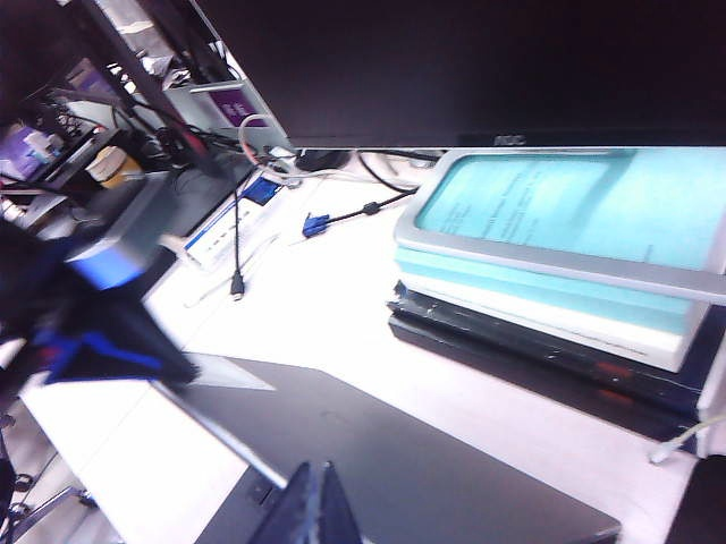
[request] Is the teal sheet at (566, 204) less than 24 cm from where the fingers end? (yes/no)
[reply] no
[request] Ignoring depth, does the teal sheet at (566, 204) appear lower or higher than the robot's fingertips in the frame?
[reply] higher
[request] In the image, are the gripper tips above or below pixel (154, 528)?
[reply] above
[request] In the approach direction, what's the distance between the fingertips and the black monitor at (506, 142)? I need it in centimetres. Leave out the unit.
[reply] 31
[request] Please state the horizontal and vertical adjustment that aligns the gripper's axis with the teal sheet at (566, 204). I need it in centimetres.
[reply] right 17, down 10
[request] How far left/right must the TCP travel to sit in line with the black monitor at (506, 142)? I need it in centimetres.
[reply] right 10
